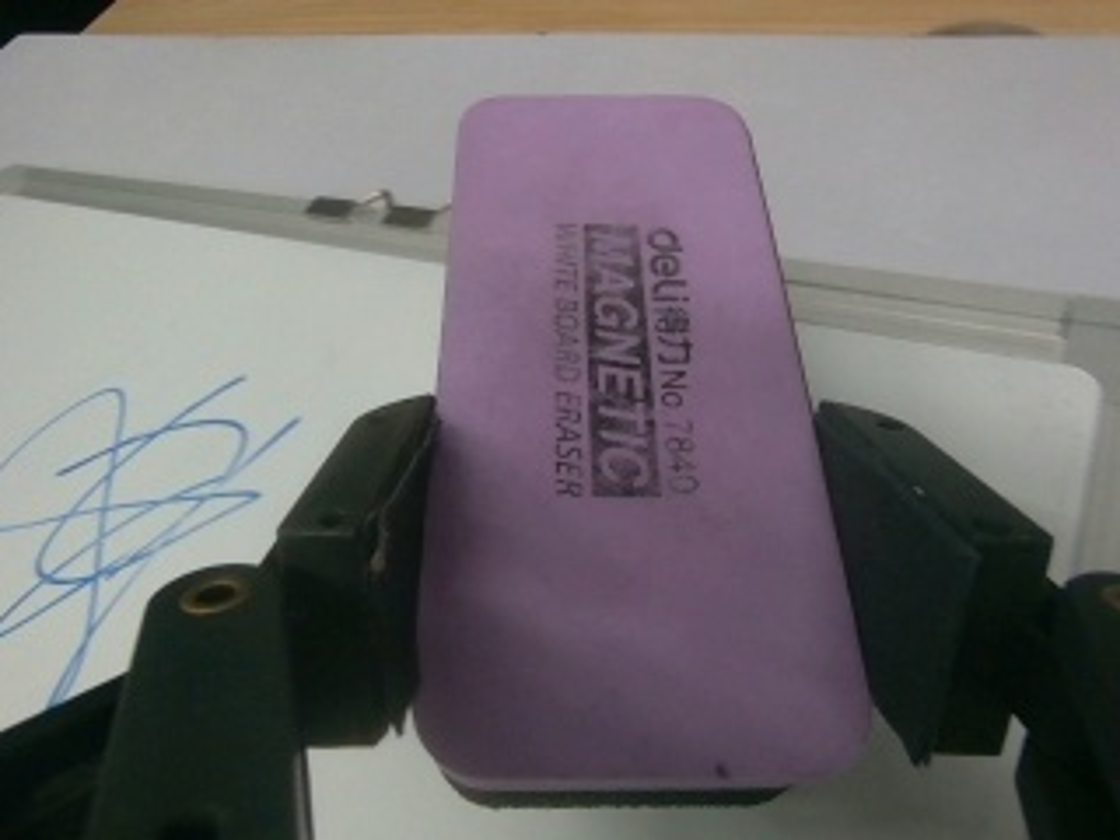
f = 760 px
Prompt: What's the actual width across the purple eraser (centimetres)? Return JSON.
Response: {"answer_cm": 4.6}

